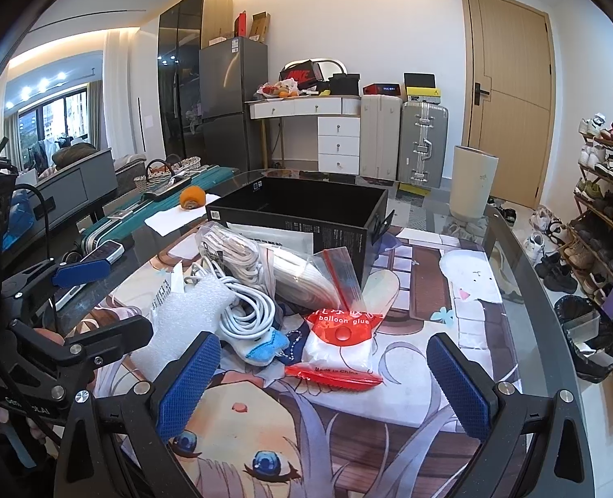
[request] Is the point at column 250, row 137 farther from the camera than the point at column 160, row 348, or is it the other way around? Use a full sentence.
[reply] Comparing the point at column 250, row 137 with the point at column 160, row 348, the object at greater depth is the point at column 250, row 137.
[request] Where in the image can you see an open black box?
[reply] column 296, row 219
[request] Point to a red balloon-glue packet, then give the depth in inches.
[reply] column 341, row 346, 6.3 inches
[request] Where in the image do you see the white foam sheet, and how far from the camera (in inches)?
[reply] column 182, row 321, 5.6 inches
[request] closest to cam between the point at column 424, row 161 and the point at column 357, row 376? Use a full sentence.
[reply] Looking at the point at column 424, row 161 and the point at column 357, row 376, the camera sits closer to the point at column 357, row 376.
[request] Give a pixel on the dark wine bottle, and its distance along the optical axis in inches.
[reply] This photo doesn't show any dark wine bottle.
